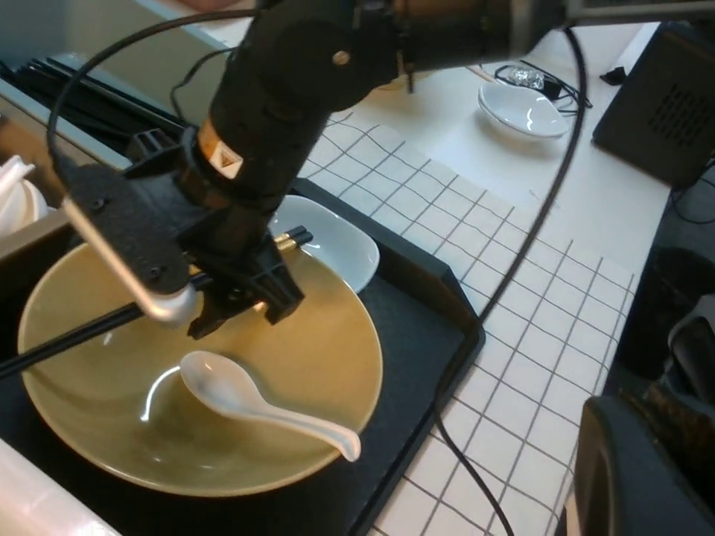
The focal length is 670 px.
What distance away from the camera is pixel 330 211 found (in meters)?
0.637

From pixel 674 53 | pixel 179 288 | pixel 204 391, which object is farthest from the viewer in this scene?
pixel 674 53

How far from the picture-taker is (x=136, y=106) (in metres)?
0.699

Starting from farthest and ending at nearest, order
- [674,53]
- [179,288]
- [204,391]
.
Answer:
[674,53] > [204,391] > [179,288]

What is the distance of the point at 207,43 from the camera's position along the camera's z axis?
675 millimetres

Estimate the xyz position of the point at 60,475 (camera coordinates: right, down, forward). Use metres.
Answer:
(-0.181, 0.127, 0.422)

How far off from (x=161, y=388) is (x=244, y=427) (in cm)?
6.5

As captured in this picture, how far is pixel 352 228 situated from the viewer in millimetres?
629

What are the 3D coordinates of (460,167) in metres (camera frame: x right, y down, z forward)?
(0.126, -0.123, 0.816)

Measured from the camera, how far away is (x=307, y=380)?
0.485 metres

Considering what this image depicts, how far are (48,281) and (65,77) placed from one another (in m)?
0.368

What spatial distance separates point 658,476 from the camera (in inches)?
3.40

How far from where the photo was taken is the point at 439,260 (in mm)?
626

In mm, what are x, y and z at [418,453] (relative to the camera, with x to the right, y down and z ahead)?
(46, 140, 504)

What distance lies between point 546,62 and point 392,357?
0.705 m

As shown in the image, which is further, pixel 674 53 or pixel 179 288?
pixel 674 53

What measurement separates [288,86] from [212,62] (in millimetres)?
386

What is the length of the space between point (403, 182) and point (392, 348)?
249mm

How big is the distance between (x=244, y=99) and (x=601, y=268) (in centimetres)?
53.0

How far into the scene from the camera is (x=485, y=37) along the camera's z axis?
31.4 centimetres

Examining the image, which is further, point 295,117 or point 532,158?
point 532,158

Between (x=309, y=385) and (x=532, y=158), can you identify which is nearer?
(x=309, y=385)

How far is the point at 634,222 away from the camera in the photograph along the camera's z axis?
0.837 m
